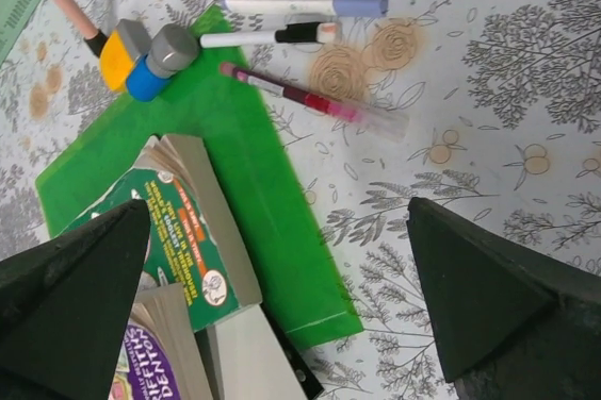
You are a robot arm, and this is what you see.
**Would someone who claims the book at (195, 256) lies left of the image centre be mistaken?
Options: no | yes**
no

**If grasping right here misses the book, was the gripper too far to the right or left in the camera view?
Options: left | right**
right

